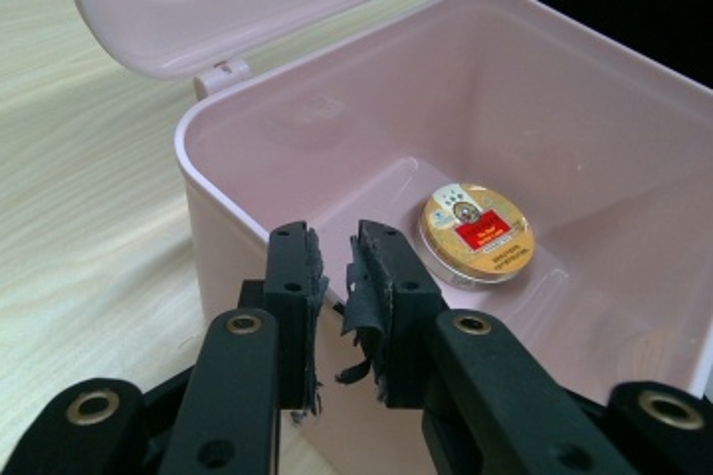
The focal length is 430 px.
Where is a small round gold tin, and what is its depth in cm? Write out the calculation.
Pixel: (476, 246)
Opposite edges: (422, 236), (531, 236)
Size in the image = 531 - 422 = 109 px
Actual size ≈ 6.9 cm
Depth = focal length * actual size / size in the image = 430 * 6.9 / 109 = 27.2 cm
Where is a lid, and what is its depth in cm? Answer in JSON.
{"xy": [167, 36], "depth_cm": 14.1}
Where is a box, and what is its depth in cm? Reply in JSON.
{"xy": [480, 94], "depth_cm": 26.8}
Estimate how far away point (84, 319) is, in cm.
22.3
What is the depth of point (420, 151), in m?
0.320
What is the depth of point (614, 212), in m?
0.249
